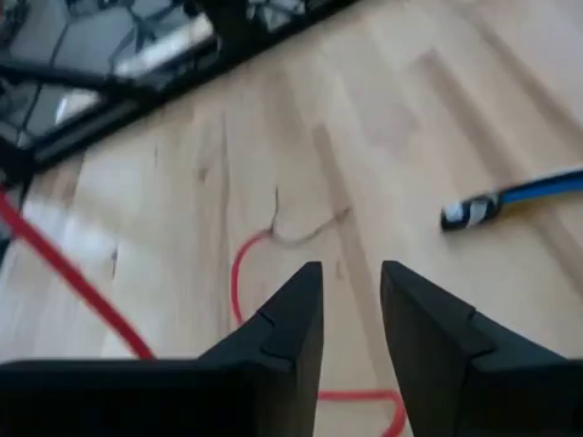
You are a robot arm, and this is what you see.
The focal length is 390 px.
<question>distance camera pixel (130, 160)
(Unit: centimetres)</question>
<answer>48 centimetres.</answer>
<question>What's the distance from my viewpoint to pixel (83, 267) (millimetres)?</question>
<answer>406 millimetres.</answer>
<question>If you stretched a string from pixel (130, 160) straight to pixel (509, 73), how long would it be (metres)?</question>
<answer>0.40 metres.</answer>
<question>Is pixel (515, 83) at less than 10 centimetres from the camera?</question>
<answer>No.</answer>
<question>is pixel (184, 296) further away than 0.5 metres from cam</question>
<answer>No.</answer>
